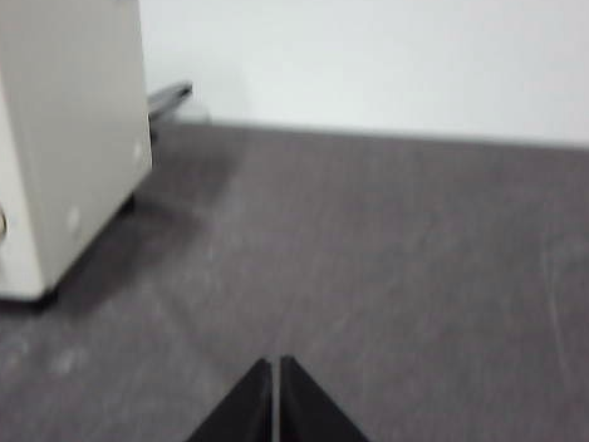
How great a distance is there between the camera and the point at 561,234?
0.496 meters

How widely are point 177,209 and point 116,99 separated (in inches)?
4.72

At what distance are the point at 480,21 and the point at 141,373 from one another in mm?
552

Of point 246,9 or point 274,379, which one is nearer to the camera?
point 274,379

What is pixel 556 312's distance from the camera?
1.278ft

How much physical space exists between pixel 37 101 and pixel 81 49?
63mm

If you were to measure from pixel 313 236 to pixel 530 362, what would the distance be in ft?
0.627

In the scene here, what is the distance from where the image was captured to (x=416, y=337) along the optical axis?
35.6cm

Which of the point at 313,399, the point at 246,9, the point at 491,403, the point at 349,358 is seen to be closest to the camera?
the point at 313,399

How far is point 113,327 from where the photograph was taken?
0.344m

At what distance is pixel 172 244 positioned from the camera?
0.442 meters

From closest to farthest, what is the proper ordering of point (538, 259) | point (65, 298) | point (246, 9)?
point (65, 298) < point (538, 259) < point (246, 9)

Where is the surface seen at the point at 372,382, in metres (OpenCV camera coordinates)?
(0.044, 0.091, 0.316)

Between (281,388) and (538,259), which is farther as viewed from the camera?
(538,259)

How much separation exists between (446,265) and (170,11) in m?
0.450

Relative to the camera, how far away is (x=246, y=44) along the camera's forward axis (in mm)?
684

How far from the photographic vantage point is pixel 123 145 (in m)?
0.432

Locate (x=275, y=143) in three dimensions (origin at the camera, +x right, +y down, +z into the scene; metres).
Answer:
(-0.022, -0.091, 0.669)

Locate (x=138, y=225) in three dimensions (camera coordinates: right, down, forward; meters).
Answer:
(-0.130, 0.004, 0.466)

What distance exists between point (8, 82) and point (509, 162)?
21.13 inches

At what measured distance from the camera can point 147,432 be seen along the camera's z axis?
27.4 cm

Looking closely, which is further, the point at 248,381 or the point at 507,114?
the point at 507,114

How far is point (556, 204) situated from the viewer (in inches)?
21.71
